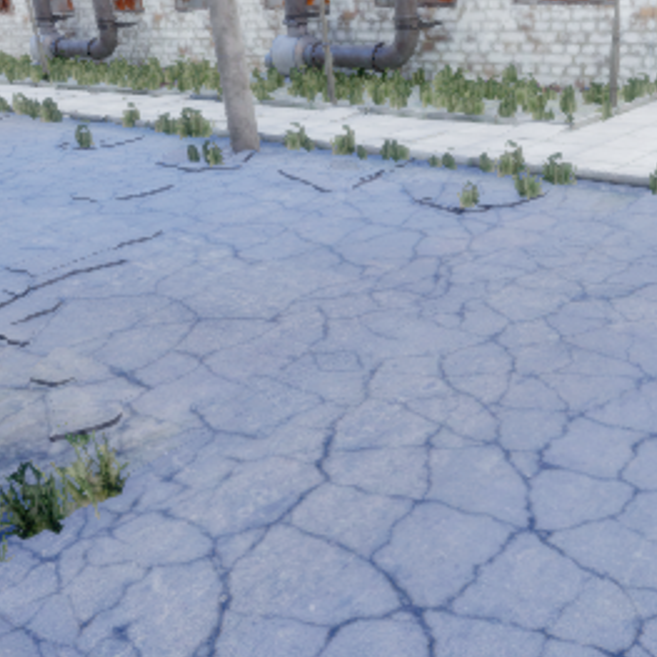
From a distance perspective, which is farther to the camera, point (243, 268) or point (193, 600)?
point (243, 268)

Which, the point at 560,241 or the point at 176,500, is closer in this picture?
the point at 176,500

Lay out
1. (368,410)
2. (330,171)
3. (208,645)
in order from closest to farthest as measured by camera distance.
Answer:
(208,645)
(368,410)
(330,171)

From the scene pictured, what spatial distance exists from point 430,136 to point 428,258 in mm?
6637

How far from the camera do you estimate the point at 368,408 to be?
565 centimetres

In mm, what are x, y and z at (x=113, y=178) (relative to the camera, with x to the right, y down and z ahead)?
(-3270, -2318, 13527)

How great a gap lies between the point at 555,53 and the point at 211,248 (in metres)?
12.8

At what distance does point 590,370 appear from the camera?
5.75 meters

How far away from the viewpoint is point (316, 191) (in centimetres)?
1161

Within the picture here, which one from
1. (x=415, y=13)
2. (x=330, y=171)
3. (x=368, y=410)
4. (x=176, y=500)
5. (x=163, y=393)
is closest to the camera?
(x=176, y=500)

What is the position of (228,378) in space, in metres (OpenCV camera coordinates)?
(-0.73, 0.41, 6.36)

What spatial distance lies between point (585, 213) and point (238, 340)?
4776 millimetres

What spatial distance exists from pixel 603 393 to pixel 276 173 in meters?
8.40

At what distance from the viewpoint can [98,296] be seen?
8.44 m

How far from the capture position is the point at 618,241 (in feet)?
27.4

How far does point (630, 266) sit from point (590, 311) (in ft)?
4.05

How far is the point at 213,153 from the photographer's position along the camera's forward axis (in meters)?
13.7

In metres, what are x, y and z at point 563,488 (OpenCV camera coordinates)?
(1.38, 0.94, 4.47)

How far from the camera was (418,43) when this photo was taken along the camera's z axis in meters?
21.7

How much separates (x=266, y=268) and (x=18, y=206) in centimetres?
529

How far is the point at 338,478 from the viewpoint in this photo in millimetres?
4890

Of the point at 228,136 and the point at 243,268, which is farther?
the point at 228,136

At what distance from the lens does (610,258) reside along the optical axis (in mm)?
7894
